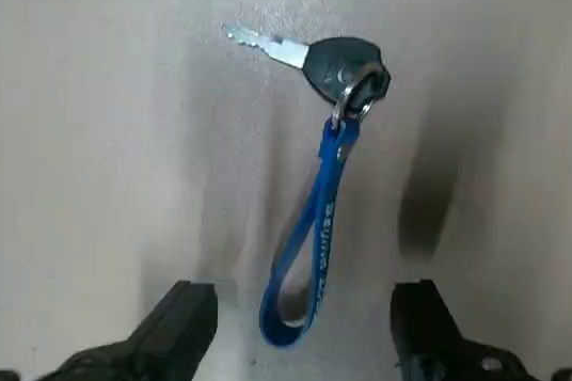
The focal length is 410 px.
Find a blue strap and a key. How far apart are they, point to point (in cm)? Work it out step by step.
Blue strap: at (336, 141), depth ~ 15.7 cm
Key: at (330, 61), depth ~ 15.7 cm
Difference in the image plane ~ 3.1 cm
Depth difference = 15.7 - 15.7 = 0.0 cm
Distance = sqrt(difference in the image plane**2 + depth difference**2) = sqrt(3.1**2 + 0.0**2) = 3.1 cm
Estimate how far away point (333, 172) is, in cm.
15.9
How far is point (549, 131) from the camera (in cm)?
16.9
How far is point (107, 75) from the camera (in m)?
0.160
